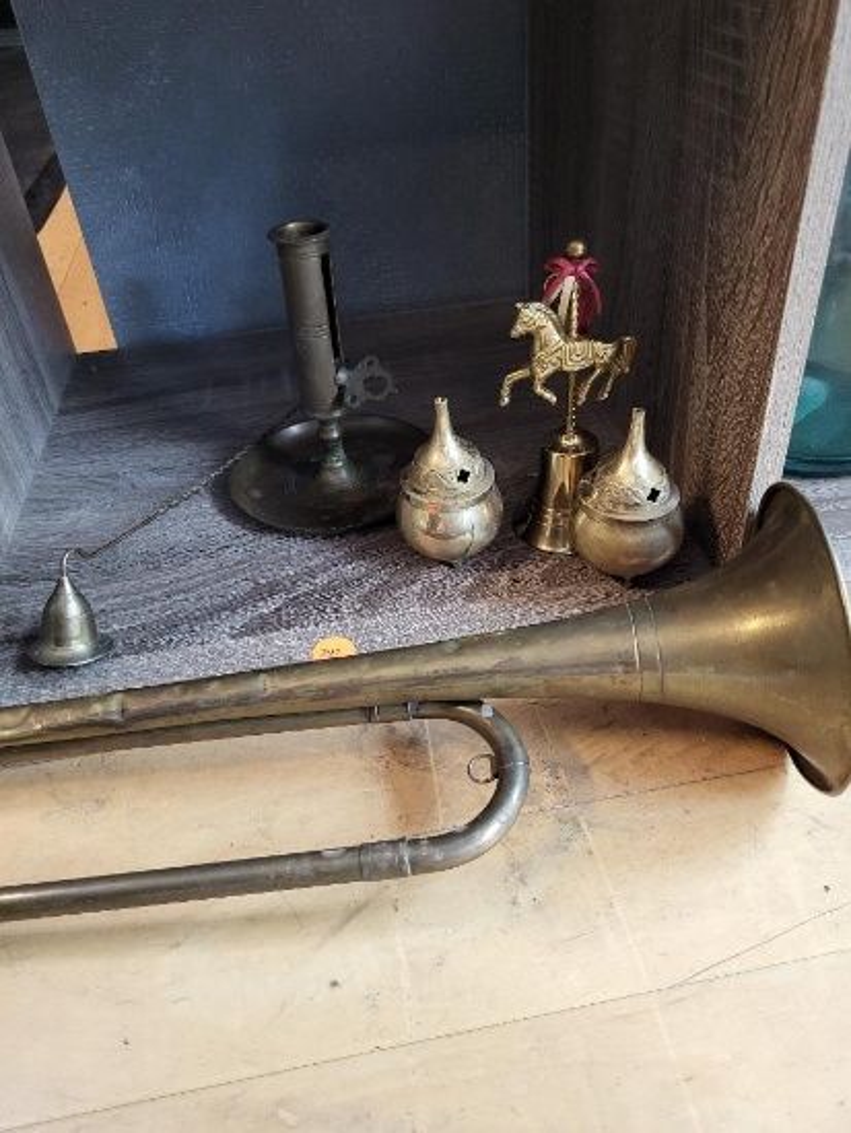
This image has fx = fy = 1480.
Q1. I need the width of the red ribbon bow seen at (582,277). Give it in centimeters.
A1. Approximately 3.1 cm.

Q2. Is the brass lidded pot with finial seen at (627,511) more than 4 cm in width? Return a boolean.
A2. True

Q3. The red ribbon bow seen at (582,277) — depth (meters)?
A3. Approximately 0.709 m.

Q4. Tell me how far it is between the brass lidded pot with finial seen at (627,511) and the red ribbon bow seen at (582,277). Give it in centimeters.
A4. Approximately 11.4 cm.

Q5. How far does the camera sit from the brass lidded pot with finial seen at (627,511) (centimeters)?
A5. Approximately 71.2 cm.

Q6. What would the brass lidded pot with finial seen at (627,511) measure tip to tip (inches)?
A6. Approximately 3.2 in.

